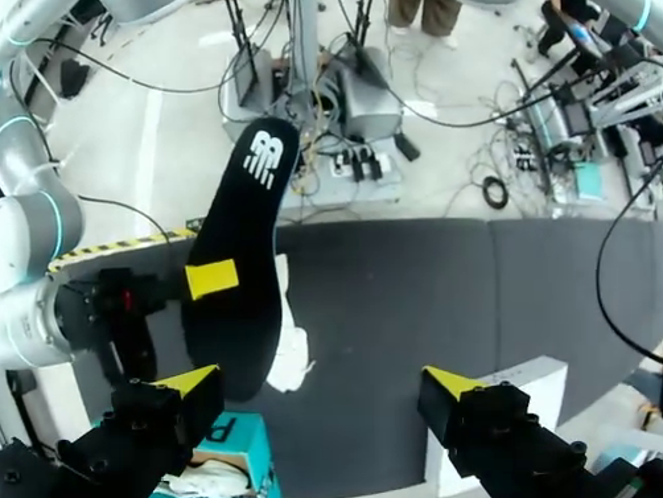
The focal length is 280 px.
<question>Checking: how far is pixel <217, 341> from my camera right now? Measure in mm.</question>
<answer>Maybe 208mm.</answer>
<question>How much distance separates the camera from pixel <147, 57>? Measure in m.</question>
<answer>About 1.405m.</answer>
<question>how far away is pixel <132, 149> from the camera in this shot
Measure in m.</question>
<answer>About 1.345m.</answer>
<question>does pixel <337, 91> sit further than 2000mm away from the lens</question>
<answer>no</answer>
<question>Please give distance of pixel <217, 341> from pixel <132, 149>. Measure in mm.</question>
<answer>Close to 1764mm.</answer>
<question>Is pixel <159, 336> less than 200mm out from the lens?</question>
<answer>no</answer>
